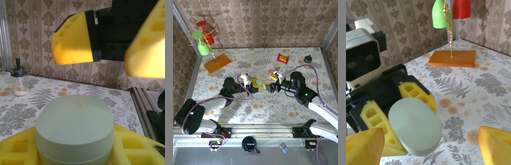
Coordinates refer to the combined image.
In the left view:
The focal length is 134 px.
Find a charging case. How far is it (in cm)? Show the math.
Location: (74, 129)
Opposite edges: (35, 130), (113, 130)
Size in the image = 113 − 35 = 78 px
Physical size ≈ 3.7 cm
Depth = focal length × physical size ÷ size in the image = 134 × 3.7 ÷ 78 = 6.4 cm
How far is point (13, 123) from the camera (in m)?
0.407
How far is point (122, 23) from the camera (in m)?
0.142
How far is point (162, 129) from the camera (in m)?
0.399
